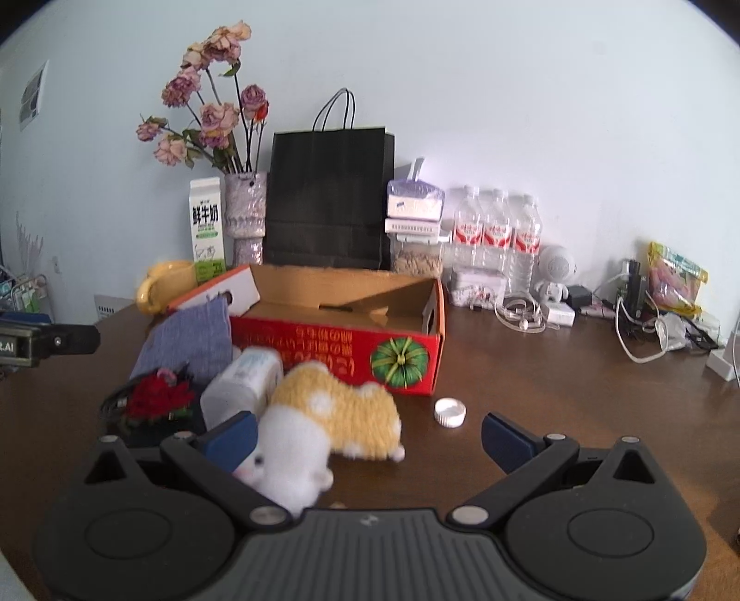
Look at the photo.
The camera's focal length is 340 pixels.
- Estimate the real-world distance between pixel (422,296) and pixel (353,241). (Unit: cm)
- Just about 21 cm.
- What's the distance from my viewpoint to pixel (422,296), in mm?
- Estimated at 543 mm.
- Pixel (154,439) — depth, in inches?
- Approximately 9 in.
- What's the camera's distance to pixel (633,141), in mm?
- Its depth is about 514 mm.
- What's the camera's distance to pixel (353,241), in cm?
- Roughly 66 cm.
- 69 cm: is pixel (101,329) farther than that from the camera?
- No.
